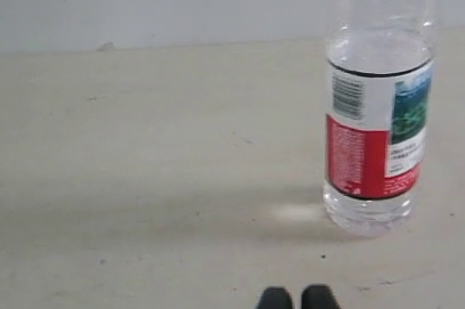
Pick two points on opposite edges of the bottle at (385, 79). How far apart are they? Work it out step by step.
Real size ≈ 5.8 cm
Opposite edges: (329, 77), (429, 82)
Apparent size = √((429 − 329)² + (82 − 77)²) = 100 px
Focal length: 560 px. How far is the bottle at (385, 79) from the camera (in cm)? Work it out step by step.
Depth = focal length × real size / apparent size = 560 × 5.8 / 100 = 32.5 cm
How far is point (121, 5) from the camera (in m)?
0.636
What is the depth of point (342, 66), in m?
0.318
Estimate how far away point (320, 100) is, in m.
0.548
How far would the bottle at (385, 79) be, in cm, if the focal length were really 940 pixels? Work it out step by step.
Depth = focal length × real size / apparent size = 940 × 5.8 / 100 = 54.5 cm
